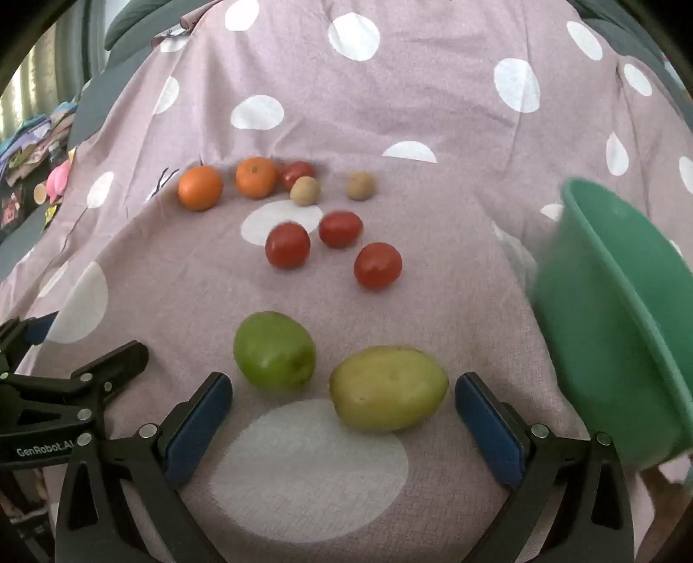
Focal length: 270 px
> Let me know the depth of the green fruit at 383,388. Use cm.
It's 9 centimeters away.
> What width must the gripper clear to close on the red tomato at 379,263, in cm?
Roughly 3 centimeters.
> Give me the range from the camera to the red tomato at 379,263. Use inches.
Approximately 6 inches.
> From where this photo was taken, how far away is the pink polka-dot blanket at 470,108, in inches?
Roughly 9 inches from the viewpoint.
